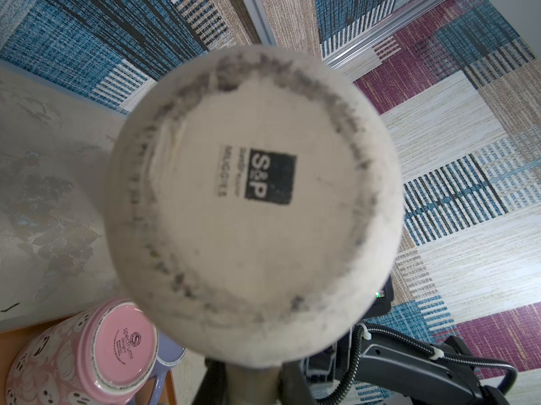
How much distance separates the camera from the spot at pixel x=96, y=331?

198 millimetres

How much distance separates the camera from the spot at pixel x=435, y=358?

320 millimetres

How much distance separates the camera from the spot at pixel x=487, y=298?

622 millimetres

